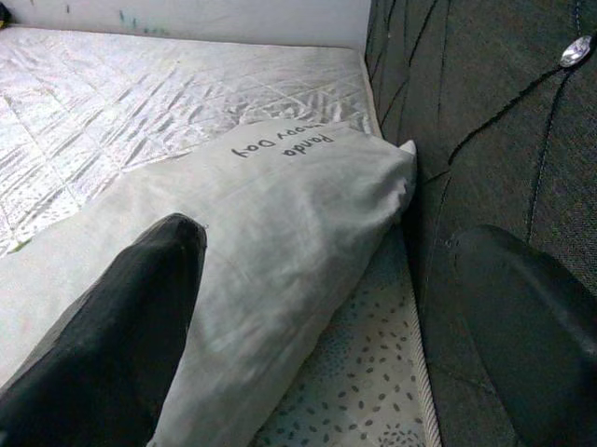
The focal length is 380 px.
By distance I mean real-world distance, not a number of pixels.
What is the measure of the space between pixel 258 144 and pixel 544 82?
0.312 metres

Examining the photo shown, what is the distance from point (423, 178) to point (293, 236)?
23.4 cm

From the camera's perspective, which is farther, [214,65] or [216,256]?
[214,65]

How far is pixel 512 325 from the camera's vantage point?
0.250 ft

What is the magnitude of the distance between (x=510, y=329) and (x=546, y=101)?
247 millimetres

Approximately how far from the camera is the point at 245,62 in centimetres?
117.8

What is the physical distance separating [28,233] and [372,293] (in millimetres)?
532

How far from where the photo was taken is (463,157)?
0.391 m

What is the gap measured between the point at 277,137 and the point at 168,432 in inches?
14.23

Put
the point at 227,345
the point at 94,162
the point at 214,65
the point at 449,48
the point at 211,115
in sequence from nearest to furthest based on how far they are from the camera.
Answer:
the point at 227,345
the point at 449,48
the point at 94,162
the point at 211,115
the point at 214,65

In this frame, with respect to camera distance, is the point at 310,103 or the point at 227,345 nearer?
the point at 227,345

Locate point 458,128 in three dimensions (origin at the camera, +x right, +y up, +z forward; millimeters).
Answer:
(175, 100, 412)

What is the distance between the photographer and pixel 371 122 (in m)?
0.900

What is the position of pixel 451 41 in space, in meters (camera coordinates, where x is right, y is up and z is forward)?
(0.184, 0.214, 0.450)

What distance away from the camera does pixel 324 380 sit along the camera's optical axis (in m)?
0.427

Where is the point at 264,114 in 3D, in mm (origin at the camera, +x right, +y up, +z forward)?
(-80, 262, 930)

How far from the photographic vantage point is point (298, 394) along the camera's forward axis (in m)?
0.415

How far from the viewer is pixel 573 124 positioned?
0.233m

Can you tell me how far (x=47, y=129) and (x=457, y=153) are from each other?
843 mm

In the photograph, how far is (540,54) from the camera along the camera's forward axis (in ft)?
0.894

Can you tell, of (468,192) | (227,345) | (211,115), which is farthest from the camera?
(211,115)

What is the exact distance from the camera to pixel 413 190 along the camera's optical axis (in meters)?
0.543

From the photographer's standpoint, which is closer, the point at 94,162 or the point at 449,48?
the point at 449,48
